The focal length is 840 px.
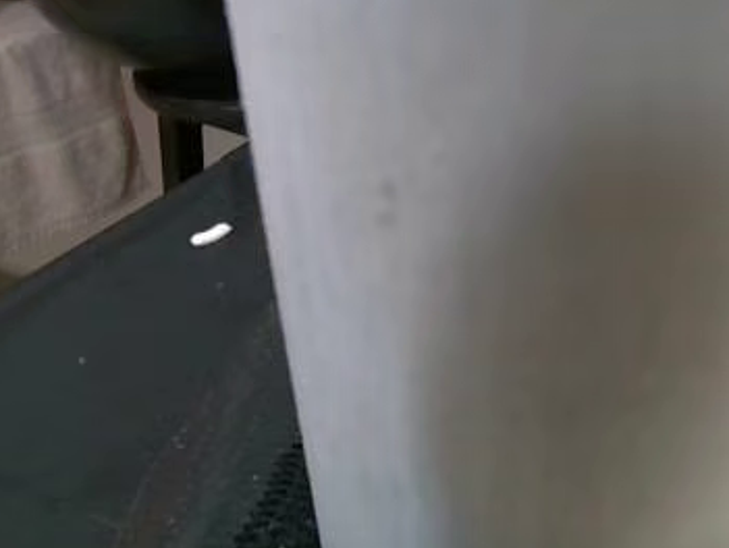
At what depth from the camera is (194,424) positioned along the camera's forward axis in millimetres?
72

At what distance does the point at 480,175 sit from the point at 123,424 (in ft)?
0.940

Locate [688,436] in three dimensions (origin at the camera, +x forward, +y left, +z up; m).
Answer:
(0.053, -0.021, -0.011)

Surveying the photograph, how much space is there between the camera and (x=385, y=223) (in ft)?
0.167

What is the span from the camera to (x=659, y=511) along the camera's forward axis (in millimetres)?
56

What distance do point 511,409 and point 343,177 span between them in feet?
0.060

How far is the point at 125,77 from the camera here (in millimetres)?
848

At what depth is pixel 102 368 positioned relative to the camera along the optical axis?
33.8 cm

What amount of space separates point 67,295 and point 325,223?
1.153 ft

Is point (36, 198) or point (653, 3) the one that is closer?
point (653, 3)

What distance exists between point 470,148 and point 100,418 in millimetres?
293

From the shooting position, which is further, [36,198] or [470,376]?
[36,198]

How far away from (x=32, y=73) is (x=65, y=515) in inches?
23.29

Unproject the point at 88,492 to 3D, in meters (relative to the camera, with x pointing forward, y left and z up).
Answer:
(0.288, 0.088, -0.069)

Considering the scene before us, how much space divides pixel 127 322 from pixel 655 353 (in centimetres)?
33.2

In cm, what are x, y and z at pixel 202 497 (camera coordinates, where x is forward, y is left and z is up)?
(6.5, 1.2, -1.6)

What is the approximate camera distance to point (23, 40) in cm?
76.2

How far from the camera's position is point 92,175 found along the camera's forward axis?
2.801 ft

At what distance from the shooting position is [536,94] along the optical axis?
4.4cm

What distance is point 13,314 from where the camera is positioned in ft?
1.229

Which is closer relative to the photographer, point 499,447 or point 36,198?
point 499,447
